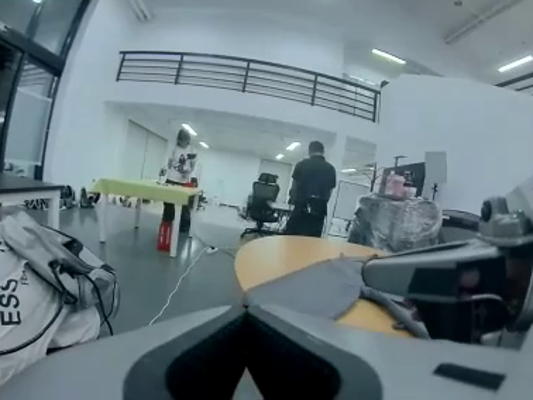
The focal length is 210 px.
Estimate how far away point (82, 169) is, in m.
3.995
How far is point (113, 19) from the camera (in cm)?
345.5
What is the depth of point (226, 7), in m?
3.990
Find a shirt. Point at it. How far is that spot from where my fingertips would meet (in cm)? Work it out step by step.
Where the fingertips would meet: at (255, 296), depth ≈ 11.0 cm
Shirt: at (313, 173), depth ≈ 200.6 cm
Ahead = object depth - fingertip depth = 200.6 - 11.0 = 189.6 cm
Right of the fingertips ≈ 70.1 cm
Down from the fingertips ≈ -29.9 cm
Straight-line distance = √(ahead² + right² + down²) = √(189.6² + 70.1² + (-29.9)²) = 204.3 cm
